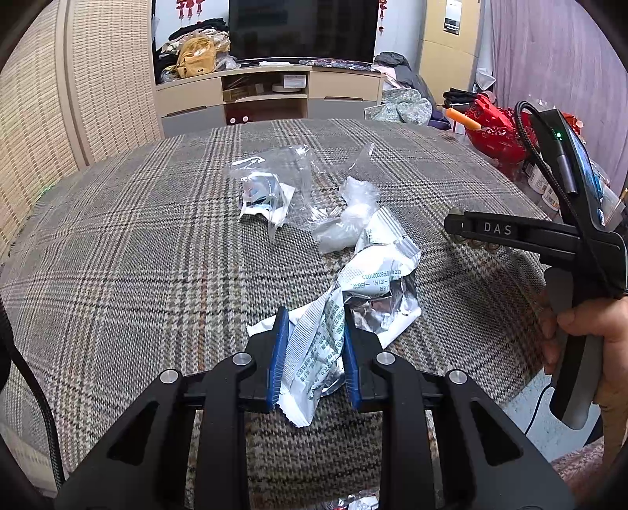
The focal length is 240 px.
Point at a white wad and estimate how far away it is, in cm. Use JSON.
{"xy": [349, 220], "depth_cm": 17.7}
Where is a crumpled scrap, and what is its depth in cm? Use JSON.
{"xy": [263, 192], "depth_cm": 20.7}
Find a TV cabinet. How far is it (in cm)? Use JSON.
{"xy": [271, 94], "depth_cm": 123.4}
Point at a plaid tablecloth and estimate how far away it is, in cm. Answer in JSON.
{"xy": [118, 275], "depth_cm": 16.0}
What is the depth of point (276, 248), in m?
0.191
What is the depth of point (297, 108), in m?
1.366
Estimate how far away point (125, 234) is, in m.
0.195
